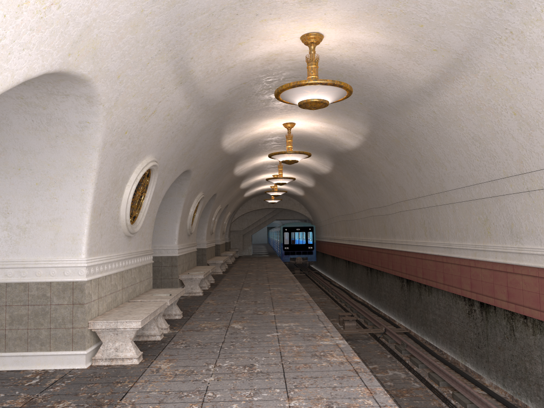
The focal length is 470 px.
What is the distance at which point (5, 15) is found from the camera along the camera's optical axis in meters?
2.82

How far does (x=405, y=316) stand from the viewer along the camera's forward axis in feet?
39.6

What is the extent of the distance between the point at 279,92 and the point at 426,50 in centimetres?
188

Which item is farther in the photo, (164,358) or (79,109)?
(164,358)

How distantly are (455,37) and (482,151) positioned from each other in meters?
2.11

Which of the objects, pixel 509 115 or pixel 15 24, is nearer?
pixel 15 24

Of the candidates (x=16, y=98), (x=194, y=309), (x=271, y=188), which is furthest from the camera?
(x=271, y=188)

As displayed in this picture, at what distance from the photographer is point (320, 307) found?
16366 mm

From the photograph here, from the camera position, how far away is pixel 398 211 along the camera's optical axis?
11775 millimetres

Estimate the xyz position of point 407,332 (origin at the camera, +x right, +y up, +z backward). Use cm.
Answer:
(322, -307, -1123)

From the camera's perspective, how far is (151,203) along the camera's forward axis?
8.17 metres

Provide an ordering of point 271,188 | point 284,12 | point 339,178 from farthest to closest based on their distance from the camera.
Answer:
point 271,188 → point 339,178 → point 284,12

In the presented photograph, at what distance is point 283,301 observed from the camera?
10173mm

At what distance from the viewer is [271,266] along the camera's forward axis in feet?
67.8

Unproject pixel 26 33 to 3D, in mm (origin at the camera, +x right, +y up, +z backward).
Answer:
(-1603, 1111, -3074)

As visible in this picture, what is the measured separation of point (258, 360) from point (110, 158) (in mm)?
2929

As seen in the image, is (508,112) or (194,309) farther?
(194,309)

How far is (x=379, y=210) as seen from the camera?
13.5 metres

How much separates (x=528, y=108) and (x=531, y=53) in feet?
2.72

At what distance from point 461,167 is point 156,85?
496 cm

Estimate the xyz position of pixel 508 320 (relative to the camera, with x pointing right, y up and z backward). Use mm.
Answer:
(3534, -1745, -7051)

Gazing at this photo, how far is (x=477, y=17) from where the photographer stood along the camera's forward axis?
4756 mm

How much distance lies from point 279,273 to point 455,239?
30.9 feet
